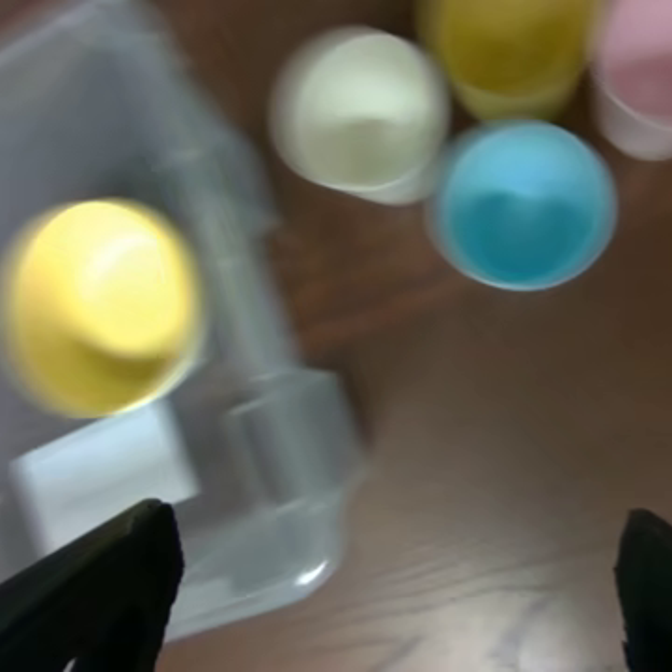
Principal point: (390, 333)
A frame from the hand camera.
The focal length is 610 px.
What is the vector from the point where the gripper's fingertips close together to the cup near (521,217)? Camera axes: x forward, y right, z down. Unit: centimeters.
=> 20.6, 6.5, -9.2
